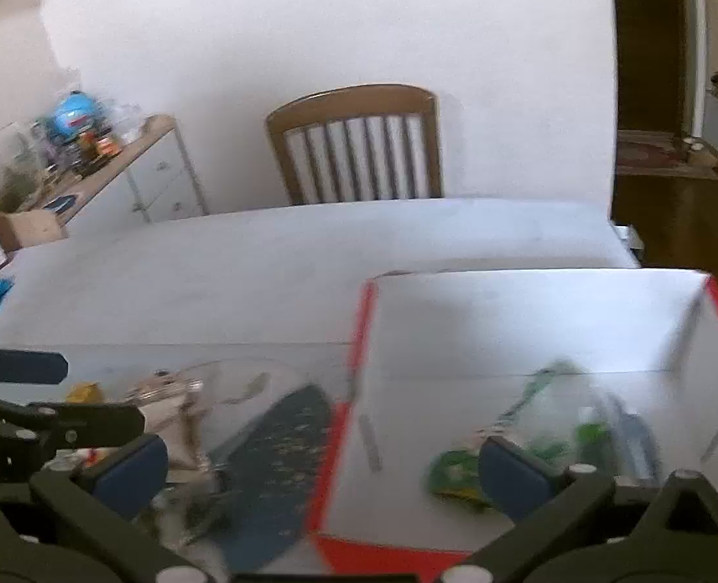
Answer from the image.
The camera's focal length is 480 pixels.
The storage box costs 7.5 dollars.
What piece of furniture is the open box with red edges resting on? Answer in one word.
Table

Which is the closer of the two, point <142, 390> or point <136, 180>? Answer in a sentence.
In the comparison between point <142, 390> and point <136, 180>, the closer to the camera is point <142, 390>.

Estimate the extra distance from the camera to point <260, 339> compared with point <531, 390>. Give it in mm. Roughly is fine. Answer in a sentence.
Relative to the camera, point <260, 339> is deeper than point <531, 390> by 119 millimeters.

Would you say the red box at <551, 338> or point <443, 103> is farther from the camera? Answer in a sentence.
Comparing how far the red box at <551, 338> and point <443, 103> are from the camera, the farther is point <443, 103>.

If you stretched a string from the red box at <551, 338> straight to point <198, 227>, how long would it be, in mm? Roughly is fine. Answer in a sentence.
The actual distance between the red box at <551, 338> and point <198, 227> is close to 584 millimeters.

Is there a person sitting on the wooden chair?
No, the chair is empty.

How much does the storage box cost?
The storage box costs 7.5 dollars.

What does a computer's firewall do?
A firewall monitors network traffic and blocks connections that aren't allowed.

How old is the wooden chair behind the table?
I can't tell the chair's age from the photo.

